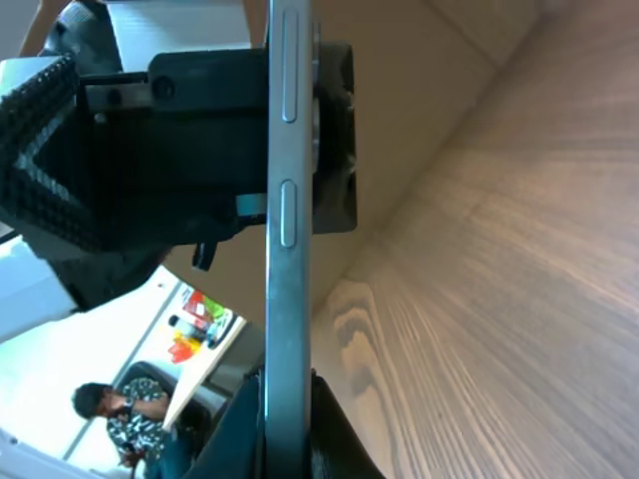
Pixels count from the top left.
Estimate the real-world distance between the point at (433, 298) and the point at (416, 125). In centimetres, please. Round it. Roughly 38 cm.
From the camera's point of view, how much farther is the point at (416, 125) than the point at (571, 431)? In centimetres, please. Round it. Close to 49 cm.
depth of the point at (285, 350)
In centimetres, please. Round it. Roughly 7 cm from the viewpoint.
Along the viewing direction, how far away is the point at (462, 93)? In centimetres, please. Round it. Roughly 79 cm from the viewpoint.
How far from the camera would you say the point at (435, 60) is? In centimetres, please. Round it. It's about 77 cm away.
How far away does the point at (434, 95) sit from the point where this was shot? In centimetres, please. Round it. Approximately 78 cm.
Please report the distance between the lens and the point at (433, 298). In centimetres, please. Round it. 54 cm or so.
